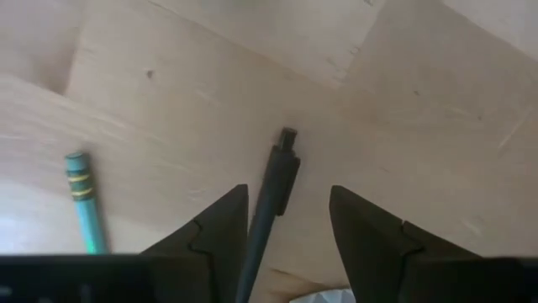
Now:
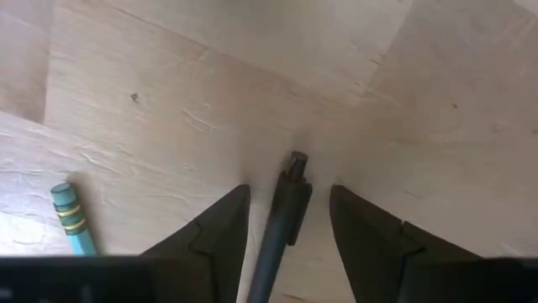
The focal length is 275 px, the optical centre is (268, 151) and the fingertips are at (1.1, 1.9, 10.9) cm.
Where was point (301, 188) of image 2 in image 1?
[291, 161]
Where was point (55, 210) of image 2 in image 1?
[67, 176]
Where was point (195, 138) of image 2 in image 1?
[200, 112]
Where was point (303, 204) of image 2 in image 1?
[292, 176]
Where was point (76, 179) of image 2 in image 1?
[89, 148]
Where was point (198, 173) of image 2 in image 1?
[200, 146]
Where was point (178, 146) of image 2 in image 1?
[184, 119]
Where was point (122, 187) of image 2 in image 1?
[129, 157]
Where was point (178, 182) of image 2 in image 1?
[181, 153]
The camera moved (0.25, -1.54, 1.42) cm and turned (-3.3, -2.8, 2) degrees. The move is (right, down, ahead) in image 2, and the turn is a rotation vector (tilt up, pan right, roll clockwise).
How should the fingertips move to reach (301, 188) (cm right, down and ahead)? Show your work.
In image 1: (291, 161)
Lens distortion: small
Corrected for the turn = (291, 161) rotated by (3.3, 2.8, -2) degrees = (305, 144)
Parallax in y = 144 - 188 = -44 px
Pixels from centre = 144 - 151 = -7 px
Depth = (focal length * move down - pixels from centre * move ahead) / parallax = (275 * (-1.54) - (-7) * 1.42) / (-44) = (-423.5 - (-9.94)) / (-44) = -413.56 / (-44) = 9.4 cm
Right of the camera = (x - centre x) * depth / focal length = (301 - 268) * 9.4 / 275 = 1.1 cm
Down from the camera = (y - centre y) * depth / focal length = (188 - 151) * 9.4 / 275 = 1.3 cm
From the fingertips = (right, down, depth) - fingertips = (1.1, 1.3, 9.4) - (1.1, 1.9, 10.9) = (0.0, -0.6, -1.5) cm
Between the fingers? maybe
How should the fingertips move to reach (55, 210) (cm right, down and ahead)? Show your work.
In image 1: (67, 176)
Lens distortion: small
Corrected for the turn = (67, 176) rotated by (3.3, 2.8, -2) degrees = (88, 166)
Parallax in y = 166 - 210 = -44 px
Pixels from centre = 166 - 151 = 15 px
Depth = (focal length * move down - pixels from centre * move ahead) / parallax = (275 * (-1.54) - 15 * 1.42) / (-44) = (-423.5 - 21.3) / (-44) = -444.8 / (-44) = 10.1 cm
Right of the camera = (x - centre x) * depth / focal length = (55 - 268) * 10.1 / 275 = -7.8 cm
Down from the camera = (y - centre y) * depth / focal length = (210 - 151) * 10.1 / 275 = 2.2 cm
From the fingertips = (right, down, depth) - fingertips = (-7.8, 2.2, 10.1) - (1.1, 1.9, 10.9) = (-8.9, 0.3, -0.8) cm
Between the fingers? no
